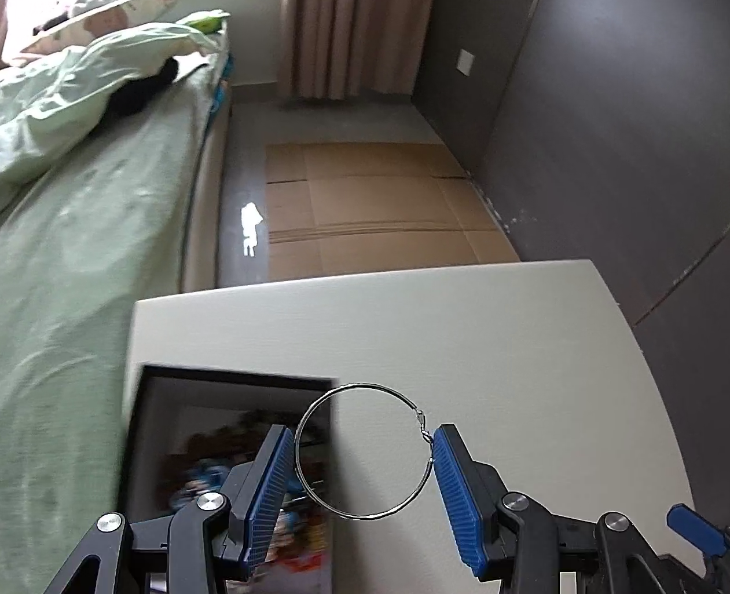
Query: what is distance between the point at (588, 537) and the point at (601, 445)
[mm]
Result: ~203 mm
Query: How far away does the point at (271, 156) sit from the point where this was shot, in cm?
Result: Roughly 111.3 cm from the viewpoint.
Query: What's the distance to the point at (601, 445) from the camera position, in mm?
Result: The point at (601, 445) sits about 208 mm away.
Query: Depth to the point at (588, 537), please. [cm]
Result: The point at (588, 537) sits about 5.7 cm away.
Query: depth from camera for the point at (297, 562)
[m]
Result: Maybe 0.140 m.
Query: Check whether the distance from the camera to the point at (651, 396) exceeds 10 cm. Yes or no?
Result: yes
